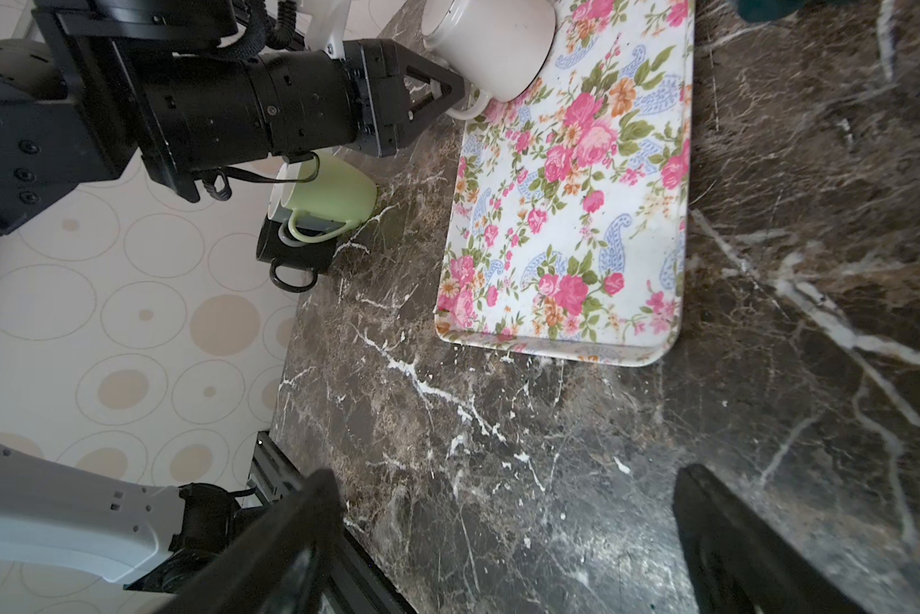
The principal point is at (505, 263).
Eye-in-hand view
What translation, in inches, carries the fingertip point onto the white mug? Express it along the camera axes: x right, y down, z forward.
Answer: (-0.6, -8.6, 7.3)
